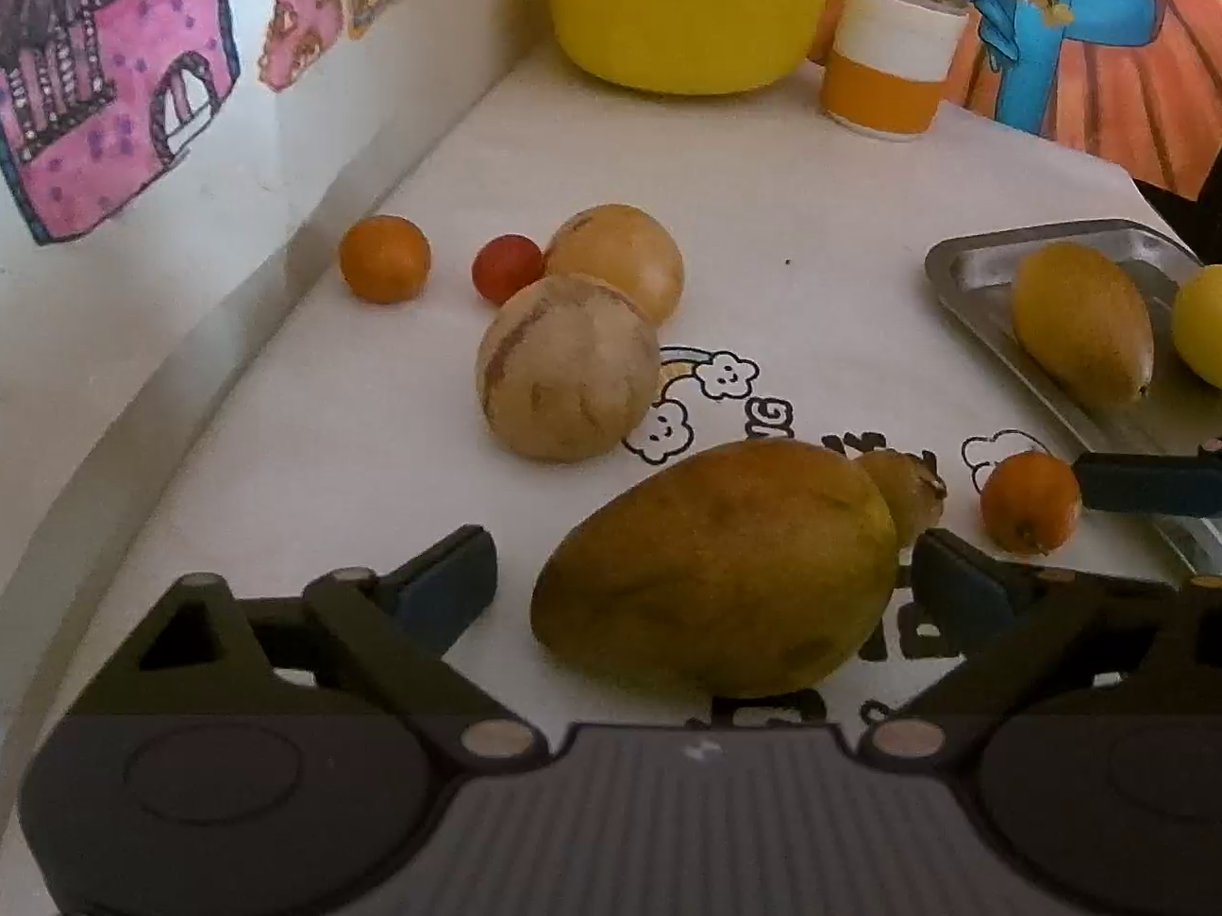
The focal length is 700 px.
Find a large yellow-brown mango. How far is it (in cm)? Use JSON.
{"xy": [717, 565], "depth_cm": 11.7}
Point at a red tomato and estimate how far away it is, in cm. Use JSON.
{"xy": [508, 269], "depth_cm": 22.4}
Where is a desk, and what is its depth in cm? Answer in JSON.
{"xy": [840, 203], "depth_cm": 34.3}
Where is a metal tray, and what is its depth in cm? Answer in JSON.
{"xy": [980, 269], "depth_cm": 30.0}
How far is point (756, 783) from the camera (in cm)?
5.3
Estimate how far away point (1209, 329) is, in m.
0.249
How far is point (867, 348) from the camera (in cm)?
25.3
